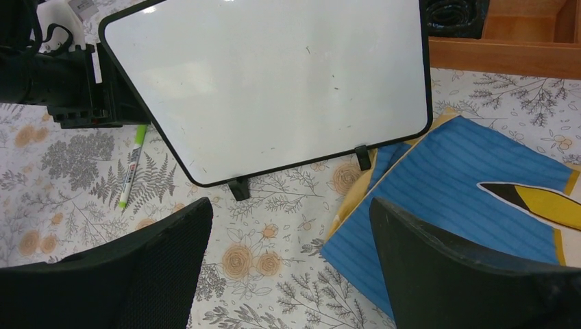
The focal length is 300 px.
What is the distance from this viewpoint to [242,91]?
30.5 centimetres

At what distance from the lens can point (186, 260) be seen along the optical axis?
0.11 meters

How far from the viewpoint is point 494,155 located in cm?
31.4

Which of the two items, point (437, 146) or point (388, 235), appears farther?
point (437, 146)

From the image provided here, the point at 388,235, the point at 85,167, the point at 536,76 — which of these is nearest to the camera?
the point at 388,235

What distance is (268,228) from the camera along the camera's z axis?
0.37 metres

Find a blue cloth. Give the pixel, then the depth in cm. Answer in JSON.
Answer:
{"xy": [445, 185], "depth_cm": 31.5}

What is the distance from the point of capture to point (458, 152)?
324 mm

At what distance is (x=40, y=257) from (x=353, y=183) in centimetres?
48.0

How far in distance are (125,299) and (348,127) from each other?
11.18 inches

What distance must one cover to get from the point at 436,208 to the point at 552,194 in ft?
0.34

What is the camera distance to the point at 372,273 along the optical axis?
1.001ft

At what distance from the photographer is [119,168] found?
465 mm

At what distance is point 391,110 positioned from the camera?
31.2cm

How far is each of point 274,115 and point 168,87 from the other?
4.49 inches

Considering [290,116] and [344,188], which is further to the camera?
[344,188]

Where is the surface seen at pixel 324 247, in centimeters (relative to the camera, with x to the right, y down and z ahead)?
(3.4, 8.7, 32.3)

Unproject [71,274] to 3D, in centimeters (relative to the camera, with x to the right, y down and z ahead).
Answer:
(-4.2, 2.0, 5.5)
